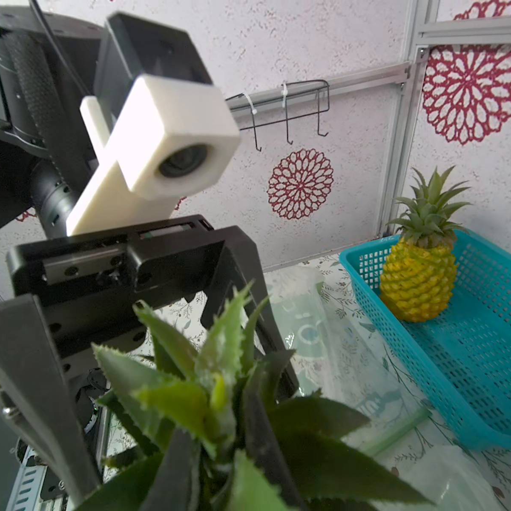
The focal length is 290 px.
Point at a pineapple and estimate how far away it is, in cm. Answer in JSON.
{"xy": [417, 279], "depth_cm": 48.5}
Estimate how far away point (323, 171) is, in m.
0.698
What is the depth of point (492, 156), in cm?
50.0
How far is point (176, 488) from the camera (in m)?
0.058
